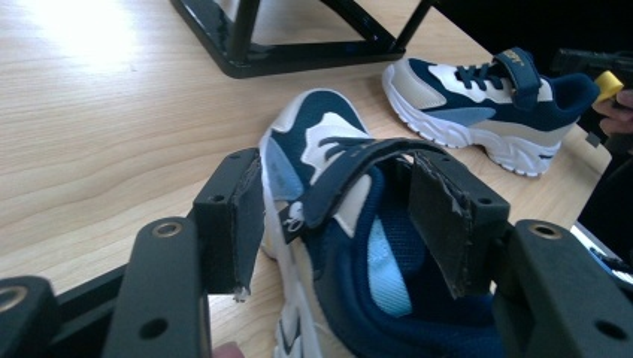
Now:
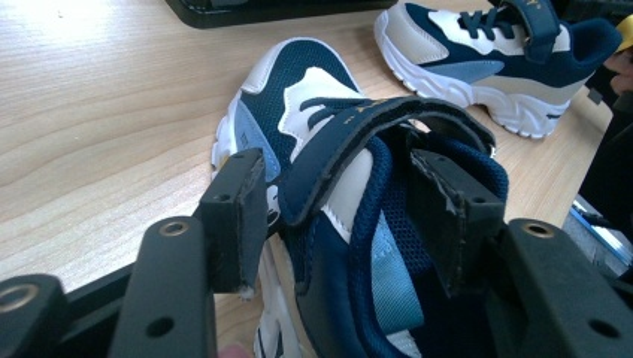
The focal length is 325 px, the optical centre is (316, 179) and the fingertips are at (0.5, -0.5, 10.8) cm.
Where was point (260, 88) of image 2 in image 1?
[287, 128]
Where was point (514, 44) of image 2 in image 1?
[503, 93]
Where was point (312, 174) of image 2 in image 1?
[327, 192]
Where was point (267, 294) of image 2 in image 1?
[289, 290]
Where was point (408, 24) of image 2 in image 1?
[410, 76]
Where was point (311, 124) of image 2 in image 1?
[327, 157]
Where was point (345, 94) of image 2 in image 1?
[355, 134]
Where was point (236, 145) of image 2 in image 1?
[267, 172]
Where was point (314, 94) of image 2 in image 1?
[330, 134]
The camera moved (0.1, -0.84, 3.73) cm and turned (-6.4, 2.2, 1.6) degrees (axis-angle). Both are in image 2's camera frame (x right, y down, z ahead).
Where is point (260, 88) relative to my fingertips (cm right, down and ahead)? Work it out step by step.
Same point in image 1: (287, 128)
Lens distortion: small
Without the rotation = (287, 128) rotated by (6.4, -2.2, -1.6) degrees = (272, 91)
Disparity in x = 272 - 260 = 12 px
Pixels from centre = 272 - 316 = -44 px
Depth = (focal length * move right - pixels from centre * move ahead) / disparity = (325 * 0.1 - (-44) * 3.73) / 12 = (32.5 - (-164.12)) / 12 = 196.62 / 12 = 16.4 cm
Right of the camera = (x - centre x) * depth / focal length = (260 - 316) * 16.4 / 325 = -2.8 cm
Down from the camera = (y - centre y) * depth / focal length = (88 - 179) * 16.4 / 325 = -4.6 cm
From the fingertips = (right, down, depth) - fingertips = (-2.8, -4.6, 16.4) - (0.5, -0.5, 10.8) = (-3.3, -4.1, 5.6) cm
Between the fingers? no
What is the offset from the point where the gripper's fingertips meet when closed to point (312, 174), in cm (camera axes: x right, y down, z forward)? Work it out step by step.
Same point in image 1: (327, 192)
Lens distortion: small
Without the rotation = (327, 192) rotated by (6.4, -2.2, -1.6) degrees = (314, 156)
Disparity in y = 156 - 174 = -18 px
Pixels from centre = 156 - 179 = -23 px
Depth = (focal length * move down - pixels from centre * move ahead) / disparity = (325 * (-0.84) - (-23) * 3.73) / (-18) = (-273 - (-85.79)) / (-18) = -187.21 / (-18) = 10.4 cm
Right of the camera = (x - centre x) * depth / focal length = (312 - 316) * 10.4 / 325 = -0.1 cm
Down from the camera = (y - centre y) * depth / focal length = (174 - 179) * 10.4 / 325 = -0.2 cm
From the fingertips = (right, down, depth) - fingertips = (-0.1, -0.2, 10.4) - (0.5, -0.5, 10.8) = (-0.6, 0.3, -0.4) cm
Between the fingers? yes
